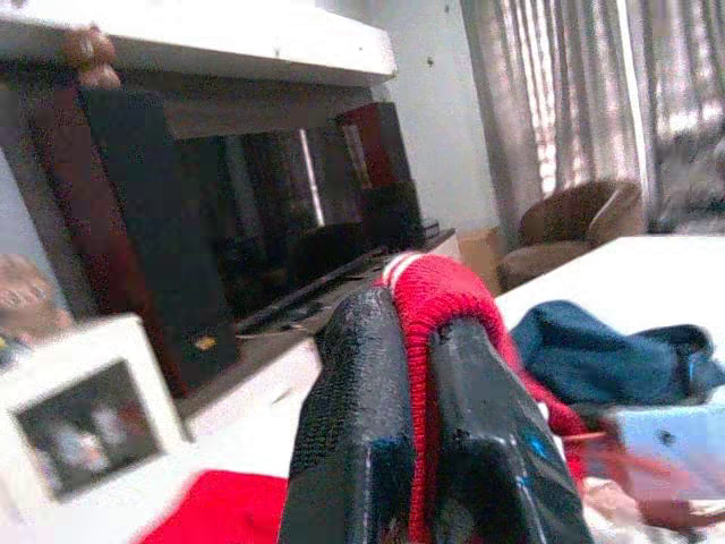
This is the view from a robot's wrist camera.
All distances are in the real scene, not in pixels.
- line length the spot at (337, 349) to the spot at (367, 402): 1.3 cm
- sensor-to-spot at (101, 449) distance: 107.5 cm
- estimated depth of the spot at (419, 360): 7.4 cm
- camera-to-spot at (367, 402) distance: 6.0 cm
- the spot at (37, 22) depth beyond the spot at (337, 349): 103.2 cm
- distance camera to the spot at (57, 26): 114.4 cm
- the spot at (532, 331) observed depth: 56.6 cm
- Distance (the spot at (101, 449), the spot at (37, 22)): 103.6 cm
